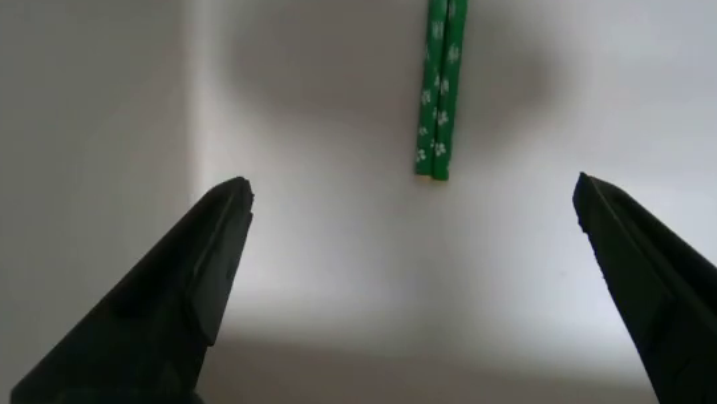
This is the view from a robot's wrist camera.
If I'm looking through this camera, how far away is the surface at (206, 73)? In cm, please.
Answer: 18.5 centimetres
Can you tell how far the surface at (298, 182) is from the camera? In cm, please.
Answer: 19.7 centimetres
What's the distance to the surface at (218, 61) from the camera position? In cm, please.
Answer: 18.3 centimetres
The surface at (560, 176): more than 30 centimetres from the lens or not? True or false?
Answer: False
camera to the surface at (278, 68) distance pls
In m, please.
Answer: 0.182 metres
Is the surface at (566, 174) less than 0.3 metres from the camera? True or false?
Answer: True
